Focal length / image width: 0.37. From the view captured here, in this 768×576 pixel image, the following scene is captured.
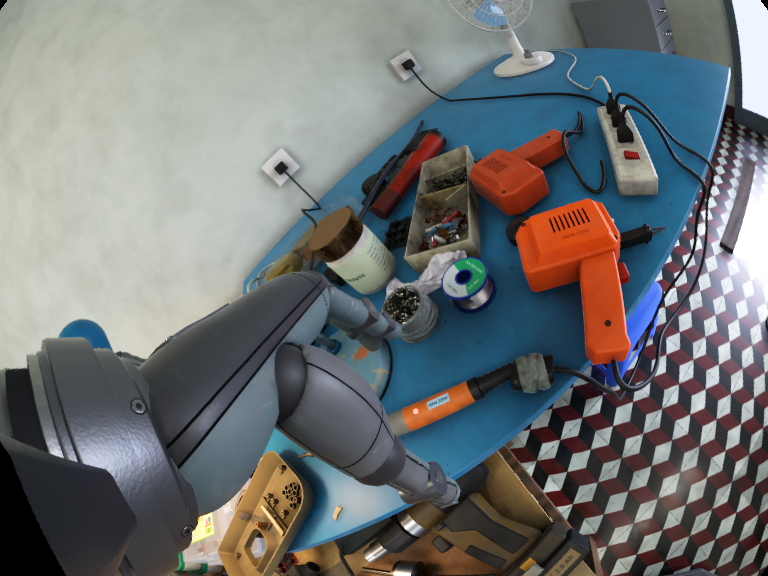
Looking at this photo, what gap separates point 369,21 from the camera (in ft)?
2.002

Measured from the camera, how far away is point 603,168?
0.924 feet

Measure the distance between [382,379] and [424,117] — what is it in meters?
0.783

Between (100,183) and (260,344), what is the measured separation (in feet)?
3.243

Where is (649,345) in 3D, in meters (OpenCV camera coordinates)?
(0.883, 0.191, 0.645)

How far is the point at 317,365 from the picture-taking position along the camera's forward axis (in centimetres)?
8.6

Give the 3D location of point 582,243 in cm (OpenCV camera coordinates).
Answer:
(17.4, -3.9, 20.6)

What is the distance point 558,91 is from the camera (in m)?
0.447

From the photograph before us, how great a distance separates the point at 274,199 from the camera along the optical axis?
80.4cm

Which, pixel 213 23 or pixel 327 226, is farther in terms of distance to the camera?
pixel 213 23

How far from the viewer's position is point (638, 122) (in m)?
0.276

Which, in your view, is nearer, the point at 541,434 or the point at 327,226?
the point at 327,226

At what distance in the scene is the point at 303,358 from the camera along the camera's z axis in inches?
3.48

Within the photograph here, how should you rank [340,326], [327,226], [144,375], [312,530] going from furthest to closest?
[327,226]
[312,530]
[340,326]
[144,375]

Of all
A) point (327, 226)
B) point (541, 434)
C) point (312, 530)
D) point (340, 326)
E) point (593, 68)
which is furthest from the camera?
point (541, 434)

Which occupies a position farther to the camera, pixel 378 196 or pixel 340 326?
pixel 378 196

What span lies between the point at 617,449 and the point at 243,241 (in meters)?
1.339

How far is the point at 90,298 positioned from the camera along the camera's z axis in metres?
0.635

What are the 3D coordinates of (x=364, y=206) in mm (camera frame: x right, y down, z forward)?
(-38, -161, 547)

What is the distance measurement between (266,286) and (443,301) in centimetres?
26.3

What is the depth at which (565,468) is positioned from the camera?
0.629 meters

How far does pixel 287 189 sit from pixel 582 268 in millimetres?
811

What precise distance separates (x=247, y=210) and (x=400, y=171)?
0.518 meters
